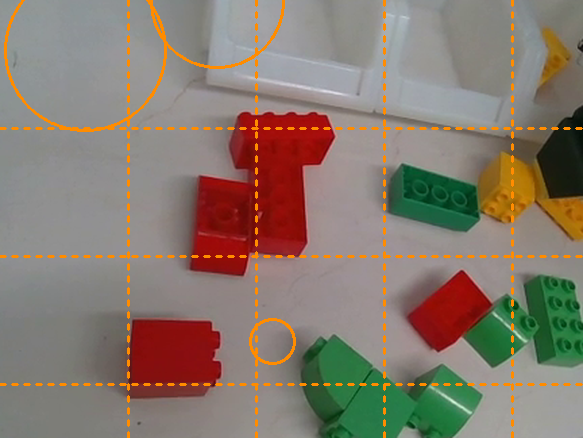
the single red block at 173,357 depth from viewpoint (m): 0.26
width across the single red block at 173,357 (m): 0.04
